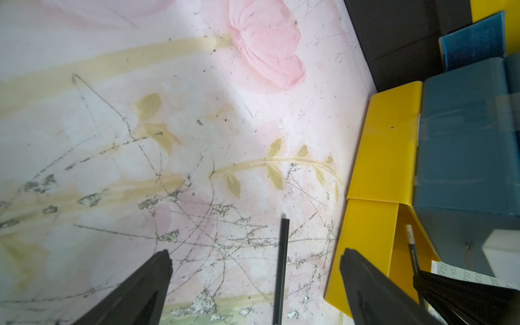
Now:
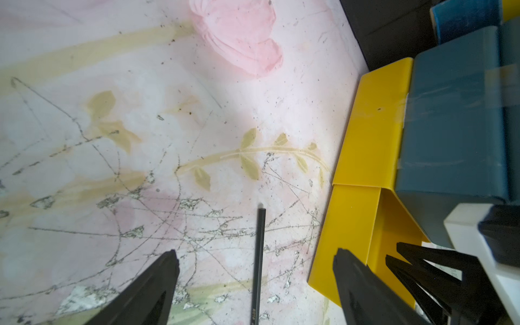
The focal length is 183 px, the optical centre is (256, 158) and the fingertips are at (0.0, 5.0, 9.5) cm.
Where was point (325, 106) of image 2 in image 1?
[340, 121]
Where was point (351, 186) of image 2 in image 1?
[368, 200]
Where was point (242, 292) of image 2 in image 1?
[265, 305]
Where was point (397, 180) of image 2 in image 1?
[415, 196]
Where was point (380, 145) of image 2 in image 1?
[395, 162]
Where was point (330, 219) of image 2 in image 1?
[346, 233]
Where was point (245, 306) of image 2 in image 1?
[267, 321]
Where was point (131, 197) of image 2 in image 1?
[169, 199]
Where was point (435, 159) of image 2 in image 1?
[453, 177]
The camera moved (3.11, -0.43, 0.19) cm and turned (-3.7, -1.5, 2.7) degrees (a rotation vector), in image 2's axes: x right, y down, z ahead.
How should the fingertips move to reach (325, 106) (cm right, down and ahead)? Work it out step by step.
Match in image 1: (340, 121)
Lens distortion: small
Corrected for the turn = (340, 121) rotated by (3.7, 1.5, -2.7) degrees = (345, 104)
Shift in x = 345 − 325 = 20 px
Pixels from centre = 345 − 256 = 89 px
Depth = (focal length × move right − pixels from centre × move ahead) ÷ shift = (183 × 3.11 − 89 × 0.19) ÷ 20 = (569.13 − 16.91) ÷ 20 = 552.22 ÷ 20 = 27.6 cm
Right of the camera ≈ 10.5 cm
Down from the camera ≈ -7.4 cm
From the fingertips = (right, down, depth) − fingertips = (10.5, -7.4, 27.6) − (0.0, 5.0, 9.5) = (10.5, -12.4, 18.1) cm
Would the fingertips close on that exact spot? no
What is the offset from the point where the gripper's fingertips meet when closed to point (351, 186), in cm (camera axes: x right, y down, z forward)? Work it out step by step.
Match in image 1: (368, 200)
Lens distortion: small
Corrected for the turn = (368, 200) rotated by (3.7, 1.5, -2.7) degrees = (375, 183)
Shift in x = 375 − 351 = 24 px
Pixels from centre = 375 − 256 = 119 px
Depth = (focal length × move right − pixels from centre × move ahead) ÷ shift = (183 × 3.11 − 119 × 0.19) ÷ 24 = (569.13 − 22.61) ÷ 24 = 546.52 ÷ 24 = 22.8 cm
Right of the camera ≈ 12.0 cm
Down from the camera ≈ 3.3 cm
From the fingertips = (right, down, depth) − fingertips = (12.0, 3.3, 22.8) − (0.0, 5.0, 9.5) = (12.0, -1.7, 13.3) cm
Would the fingertips close on that exact spot? no
